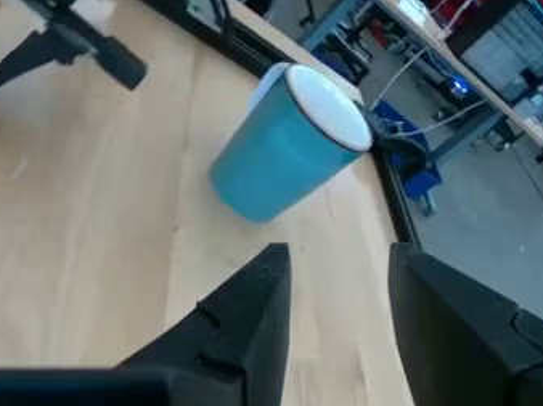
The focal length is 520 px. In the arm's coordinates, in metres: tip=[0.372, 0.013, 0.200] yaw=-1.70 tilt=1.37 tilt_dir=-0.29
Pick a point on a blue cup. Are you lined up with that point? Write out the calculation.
Blue cup: pixel (301, 138)
Going straight down, the gripper lands: below the image
Gap right in the image: about 0.079 m
Gap up in the image: about 0.257 m
Image right, in the arm's axes = (cos(yaw), sin(yaw)) = (cos(-1.70), sin(-1.70)) = (-0.129, -0.992)
Image up, in the arm's axes = (-sin(yaw), cos(yaw)) = (0.992, -0.129)
Move = gap right * image right + gap up * image up = 0.079 * (-0.129, -0.992) + 0.257 * (0.992, -0.129) = (0.245, -0.112) m
Goal = tip + move = (0.372, 0.013) + (0.245, -0.112) = (0.617, -0.099) m
Distance to move = sqrt(0.245^2 + (-0.112)^2) = 0.269 m
Lined up (within 0.02 m)? 0.269 >= 0.02, so no
